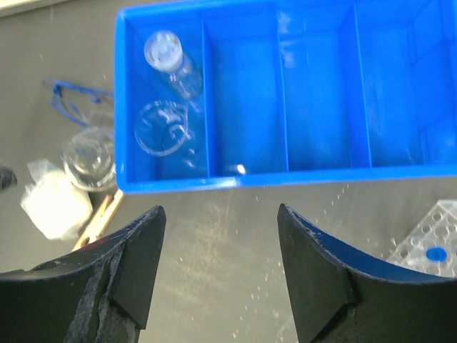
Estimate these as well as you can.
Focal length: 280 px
the narrow flask at [172, 60] aperture needed: 34 mm.
Distance (the blue bin at [321, 172], the narrow flask at [172, 60]): 183 mm.
the narrow flask at [172, 60] depth (from camera): 280 mm.
